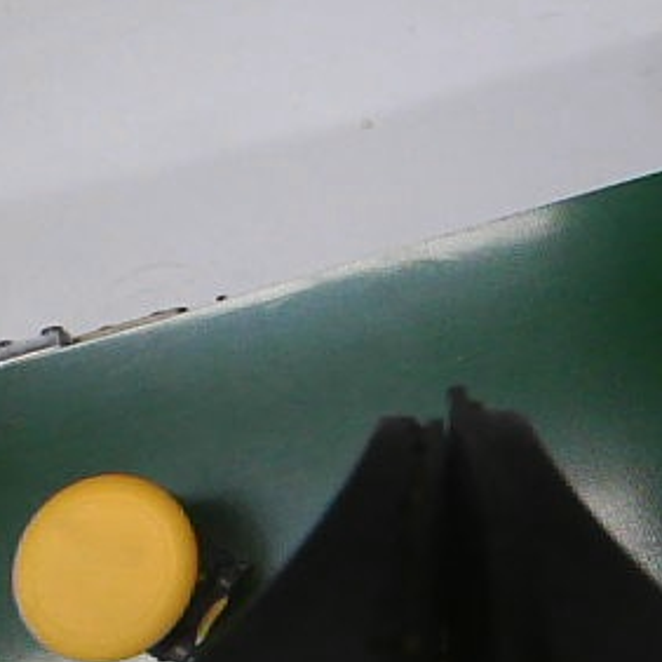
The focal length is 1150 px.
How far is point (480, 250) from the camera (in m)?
0.341
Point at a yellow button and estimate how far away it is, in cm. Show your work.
Location: (106, 555)
Edges: (105, 475), (105, 660)
Size in pixels = 660 - 475 = 185 px
True size: about 4.3 cm
Distance from the camera = focal length * true size / size in pixels = 1150 * 4.3 / 185 = 26.7 cm
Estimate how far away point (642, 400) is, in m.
0.329
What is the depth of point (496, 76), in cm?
43.2
